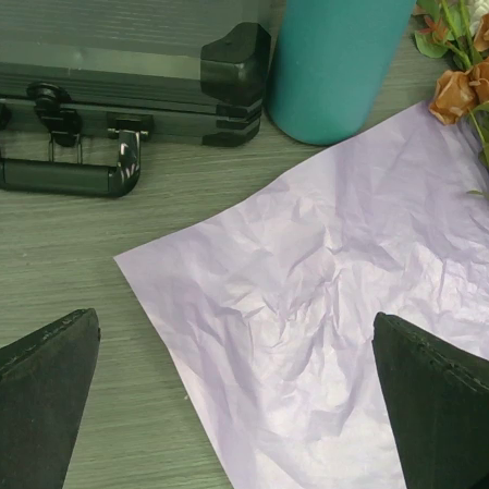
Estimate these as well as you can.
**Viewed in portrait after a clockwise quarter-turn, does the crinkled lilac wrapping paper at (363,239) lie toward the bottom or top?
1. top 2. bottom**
2

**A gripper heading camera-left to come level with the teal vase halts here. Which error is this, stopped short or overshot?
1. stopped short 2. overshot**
2

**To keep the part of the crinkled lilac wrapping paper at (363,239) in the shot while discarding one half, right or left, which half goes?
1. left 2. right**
1

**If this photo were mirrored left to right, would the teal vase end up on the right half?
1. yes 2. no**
2

